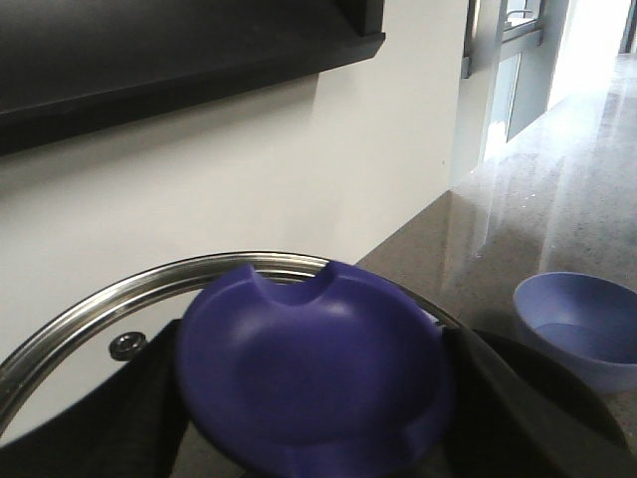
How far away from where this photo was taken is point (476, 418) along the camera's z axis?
0.285 ft

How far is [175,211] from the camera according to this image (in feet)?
1.34

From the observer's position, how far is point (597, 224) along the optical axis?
0.79 metres

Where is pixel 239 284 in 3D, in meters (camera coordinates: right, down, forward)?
(-0.017, 0.014, 0.104)

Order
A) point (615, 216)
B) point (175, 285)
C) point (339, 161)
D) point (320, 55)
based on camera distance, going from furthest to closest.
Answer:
point (615, 216)
point (339, 161)
point (320, 55)
point (175, 285)

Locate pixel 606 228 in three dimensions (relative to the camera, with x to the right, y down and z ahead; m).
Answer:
(0.453, 0.015, 0.781)

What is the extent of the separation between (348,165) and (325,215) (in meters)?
0.07

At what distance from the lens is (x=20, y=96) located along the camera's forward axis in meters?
0.24

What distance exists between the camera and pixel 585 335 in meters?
0.54

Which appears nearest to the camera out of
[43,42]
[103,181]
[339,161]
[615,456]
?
[615,456]

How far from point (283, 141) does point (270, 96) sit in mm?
51

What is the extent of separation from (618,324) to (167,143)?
0.49 meters

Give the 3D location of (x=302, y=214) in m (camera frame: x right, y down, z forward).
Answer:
(-0.019, -0.005, 0.557)

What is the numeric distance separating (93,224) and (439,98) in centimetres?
57.3

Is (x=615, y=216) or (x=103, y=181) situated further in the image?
(x=615, y=216)

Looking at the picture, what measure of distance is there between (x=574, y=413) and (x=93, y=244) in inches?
14.06

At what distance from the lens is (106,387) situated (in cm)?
8.0

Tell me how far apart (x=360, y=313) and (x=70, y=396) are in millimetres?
356

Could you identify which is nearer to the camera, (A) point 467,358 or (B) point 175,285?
(A) point 467,358

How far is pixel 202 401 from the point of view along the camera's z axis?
0.09m

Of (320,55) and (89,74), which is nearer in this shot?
(89,74)

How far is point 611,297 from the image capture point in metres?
0.53

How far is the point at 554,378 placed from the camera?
1.138 ft
